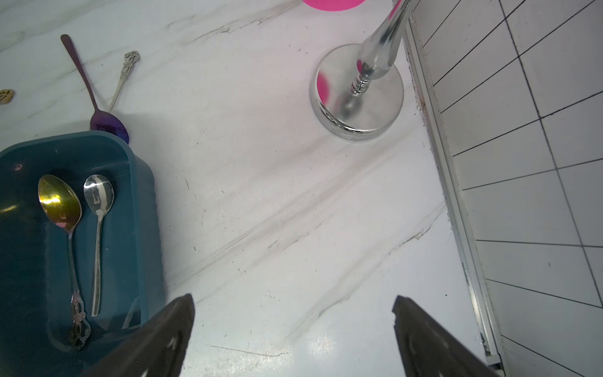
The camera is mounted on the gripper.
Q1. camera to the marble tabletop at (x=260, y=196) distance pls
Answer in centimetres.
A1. Approximately 31.0 centimetres

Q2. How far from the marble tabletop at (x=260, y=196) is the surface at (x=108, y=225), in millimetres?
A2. Approximately 208 millimetres

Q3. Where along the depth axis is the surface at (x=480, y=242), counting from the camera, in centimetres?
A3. Approximately 35.0 centimetres

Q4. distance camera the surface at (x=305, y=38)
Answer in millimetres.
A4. Approximately 364 millimetres

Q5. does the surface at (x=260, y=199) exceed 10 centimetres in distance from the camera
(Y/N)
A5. Y

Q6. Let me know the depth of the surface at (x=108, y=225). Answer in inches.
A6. Approximately 11.2 inches

